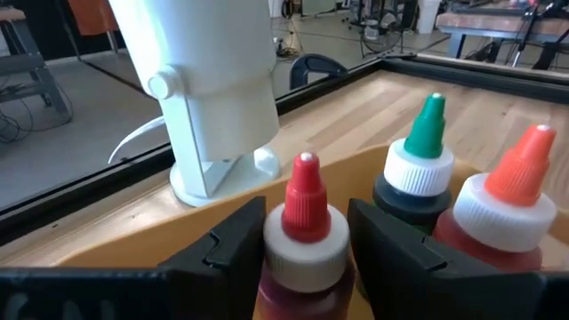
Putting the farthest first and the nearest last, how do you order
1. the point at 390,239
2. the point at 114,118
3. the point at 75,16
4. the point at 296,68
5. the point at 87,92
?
1. the point at 75,16
2. the point at 87,92
3. the point at 114,118
4. the point at 296,68
5. the point at 390,239

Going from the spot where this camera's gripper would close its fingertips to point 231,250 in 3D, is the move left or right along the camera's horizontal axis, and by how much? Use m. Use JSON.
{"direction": "left", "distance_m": 0.022}

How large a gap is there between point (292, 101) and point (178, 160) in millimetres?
242

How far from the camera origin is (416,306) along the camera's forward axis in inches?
2.52

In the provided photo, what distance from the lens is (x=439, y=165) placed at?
111mm

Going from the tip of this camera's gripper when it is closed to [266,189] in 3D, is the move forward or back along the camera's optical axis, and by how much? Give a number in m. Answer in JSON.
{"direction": "forward", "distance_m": 0.035}

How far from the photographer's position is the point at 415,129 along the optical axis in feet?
0.365

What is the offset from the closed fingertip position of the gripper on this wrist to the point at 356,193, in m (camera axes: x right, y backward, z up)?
(0.031, -0.061, 0.001)

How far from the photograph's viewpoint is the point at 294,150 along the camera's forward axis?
1.049 ft

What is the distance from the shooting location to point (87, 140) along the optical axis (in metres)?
1.997

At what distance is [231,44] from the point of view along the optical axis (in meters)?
0.183

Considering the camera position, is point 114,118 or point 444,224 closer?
point 444,224

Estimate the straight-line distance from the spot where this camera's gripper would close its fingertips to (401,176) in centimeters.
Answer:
3.8

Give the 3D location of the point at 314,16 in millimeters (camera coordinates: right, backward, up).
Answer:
(516, -5319, 2705)

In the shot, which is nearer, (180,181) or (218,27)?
(218,27)

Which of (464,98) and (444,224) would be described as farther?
(464,98)

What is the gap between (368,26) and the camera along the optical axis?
416.3cm

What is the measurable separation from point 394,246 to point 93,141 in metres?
2.357

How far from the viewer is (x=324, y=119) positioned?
1.269ft

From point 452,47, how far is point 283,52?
106.81 inches

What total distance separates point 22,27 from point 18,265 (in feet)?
8.568

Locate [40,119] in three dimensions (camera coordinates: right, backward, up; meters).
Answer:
(-2.012, -2.328, 0.348)

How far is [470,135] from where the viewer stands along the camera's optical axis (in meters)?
0.340

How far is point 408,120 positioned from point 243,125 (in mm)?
254

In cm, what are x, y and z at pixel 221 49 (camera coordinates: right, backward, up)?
(-4.1, -18.0, 7.1)

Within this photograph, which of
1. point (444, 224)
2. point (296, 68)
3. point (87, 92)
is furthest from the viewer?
point (87, 92)

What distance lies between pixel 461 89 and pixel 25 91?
9.679ft
